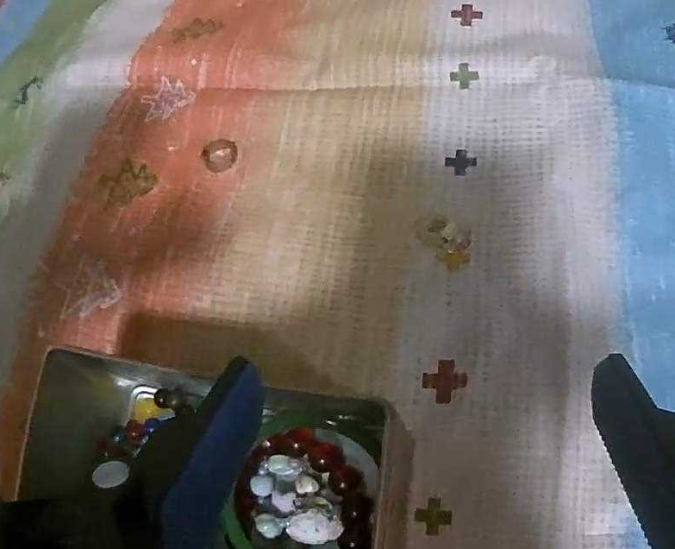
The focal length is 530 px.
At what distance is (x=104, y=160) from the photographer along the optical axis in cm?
30.3

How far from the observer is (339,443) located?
8.00 inches

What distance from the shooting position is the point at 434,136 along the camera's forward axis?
26.8 centimetres

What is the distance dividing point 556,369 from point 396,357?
0.068 metres

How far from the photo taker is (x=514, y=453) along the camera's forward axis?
0.642 ft

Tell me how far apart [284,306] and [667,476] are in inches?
7.57

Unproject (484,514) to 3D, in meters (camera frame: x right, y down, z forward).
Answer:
(0.054, 0.096, 0.189)

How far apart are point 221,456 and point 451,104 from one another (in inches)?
9.10

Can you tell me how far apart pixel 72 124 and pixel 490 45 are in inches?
10.99

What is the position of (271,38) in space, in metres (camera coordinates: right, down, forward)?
(-0.047, -0.152, 0.322)

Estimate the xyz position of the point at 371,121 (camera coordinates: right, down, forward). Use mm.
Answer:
(17, -83, 280)

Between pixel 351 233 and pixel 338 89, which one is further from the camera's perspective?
pixel 338 89

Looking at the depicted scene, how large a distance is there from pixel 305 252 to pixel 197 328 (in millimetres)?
64

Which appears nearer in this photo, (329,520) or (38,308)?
(329,520)

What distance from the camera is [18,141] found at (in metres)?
0.333

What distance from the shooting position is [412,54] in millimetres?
291

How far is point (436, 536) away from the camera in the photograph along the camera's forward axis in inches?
7.48

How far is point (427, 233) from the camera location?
247 millimetres

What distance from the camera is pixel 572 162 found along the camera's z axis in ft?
0.795

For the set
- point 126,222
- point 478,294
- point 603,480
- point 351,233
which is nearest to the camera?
point 603,480

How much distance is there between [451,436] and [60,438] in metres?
0.162

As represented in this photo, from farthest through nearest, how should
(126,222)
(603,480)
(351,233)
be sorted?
(126,222), (351,233), (603,480)

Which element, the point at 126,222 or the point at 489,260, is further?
the point at 126,222
